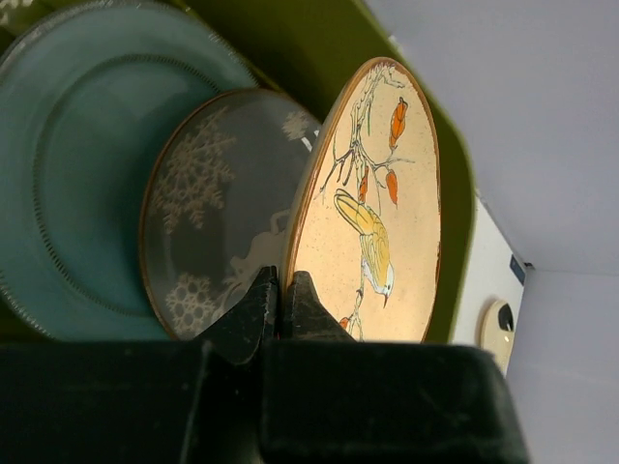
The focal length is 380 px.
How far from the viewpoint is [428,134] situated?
24.0cm

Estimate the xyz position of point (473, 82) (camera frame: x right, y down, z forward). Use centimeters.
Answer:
(26.2, -23.4, 57.6)

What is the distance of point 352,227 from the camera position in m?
0.191

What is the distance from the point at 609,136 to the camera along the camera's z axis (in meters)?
0.560

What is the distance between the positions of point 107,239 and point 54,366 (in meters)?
0.201

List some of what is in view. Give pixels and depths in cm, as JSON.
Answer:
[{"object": "blue-grey plate", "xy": [77, 174], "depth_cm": 19.4}, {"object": "cream leaf-and-bird plate", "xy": [368, 213], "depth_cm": 20.6}, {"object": "grey deer plate", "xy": [213, 213], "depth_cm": 24.9}]

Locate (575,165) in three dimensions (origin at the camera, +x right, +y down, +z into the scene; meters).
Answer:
(0.462, -0.118, 0.633)

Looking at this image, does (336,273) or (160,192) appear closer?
(336,273)

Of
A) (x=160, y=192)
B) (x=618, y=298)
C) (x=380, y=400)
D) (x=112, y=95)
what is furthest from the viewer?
(x=618, y=298)

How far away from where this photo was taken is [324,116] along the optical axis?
34.9 centimetres

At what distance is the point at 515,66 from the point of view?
20.64 inches

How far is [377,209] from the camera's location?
21.7 centimetres

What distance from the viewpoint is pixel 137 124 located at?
0.220 meters

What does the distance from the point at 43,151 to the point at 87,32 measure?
0.207ft

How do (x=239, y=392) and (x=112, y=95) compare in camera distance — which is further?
(x=112, y=95)

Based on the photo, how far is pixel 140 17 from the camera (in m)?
0.207

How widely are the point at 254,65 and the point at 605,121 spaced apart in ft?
1.737

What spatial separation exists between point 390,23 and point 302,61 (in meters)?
0.331
